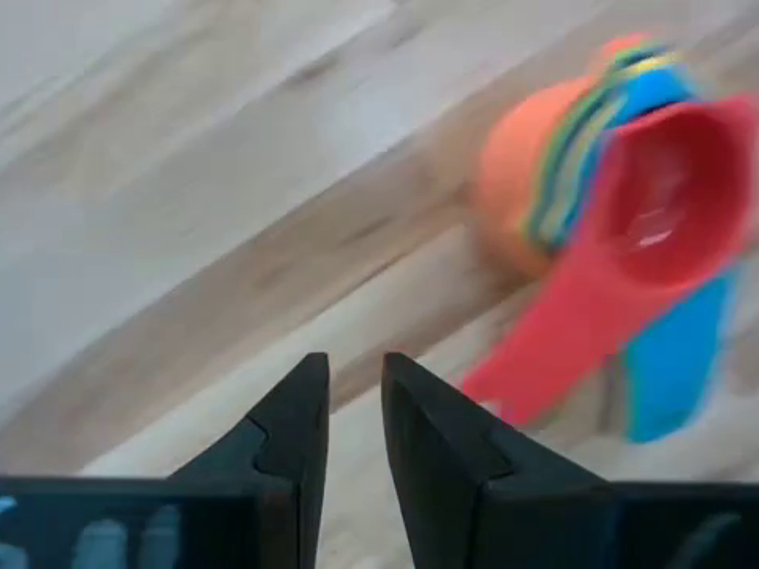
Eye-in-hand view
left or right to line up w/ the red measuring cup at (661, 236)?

Right.

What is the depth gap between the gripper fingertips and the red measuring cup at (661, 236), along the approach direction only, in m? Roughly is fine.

0.08 m.

